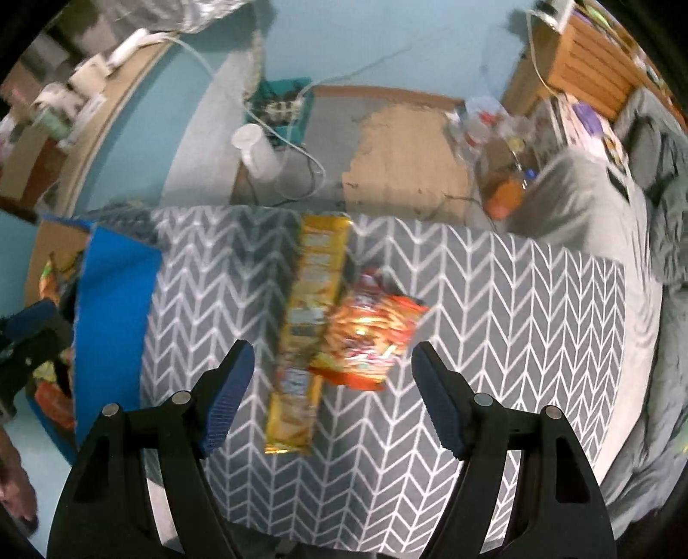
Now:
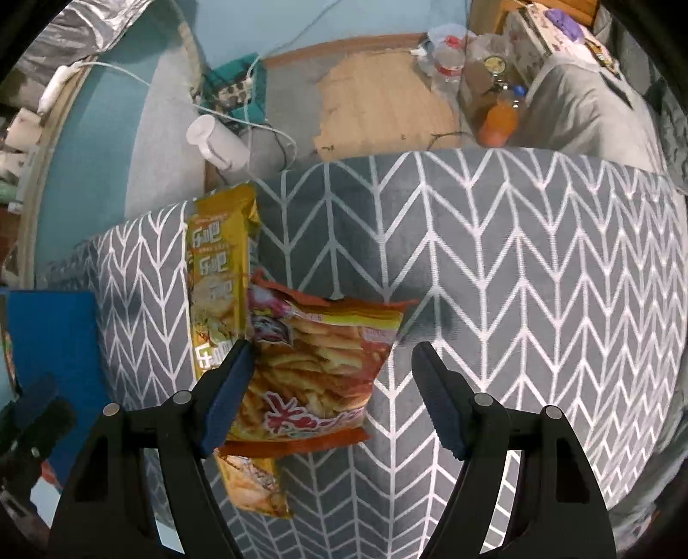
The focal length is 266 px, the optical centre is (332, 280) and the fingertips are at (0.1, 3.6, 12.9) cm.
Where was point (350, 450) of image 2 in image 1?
[362, 430]
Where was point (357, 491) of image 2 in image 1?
[359, 464]
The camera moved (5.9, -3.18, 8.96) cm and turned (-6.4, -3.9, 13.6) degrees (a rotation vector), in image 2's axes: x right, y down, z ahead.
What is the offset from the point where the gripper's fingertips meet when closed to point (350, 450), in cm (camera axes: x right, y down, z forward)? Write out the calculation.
In image 1: (362, 430)
Lens distortion: too large to triangulate
Estimated depth ≈ 14.1 cm
Right of the camera ≈ 1.1 cm
Down from the camera ≈ 10.7 cm
From the fingertips = (right, down, depth) - fingertips = (1.1, 10.7, 14.1) - (0.1, 3.6, 12.9) = (1.0, 7.1, 1.2) cm
Between the fingers? no
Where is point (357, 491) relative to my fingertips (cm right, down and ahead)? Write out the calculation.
In image 1: (359, 464)
Lens distortion: too large to triangulate
Estimated depth ≈ 13.9 cm
Right of the camera ≈ 1.7 cm
Down from the camera ≈ 14.5 cm
From the fingertips = (right, down, depth) - fingertips = (1.7, 14.5, 13.9) - (0.1, 3.6, 12.9) = (1.6, 10.9, 1.0) cm
Between the fingers? no
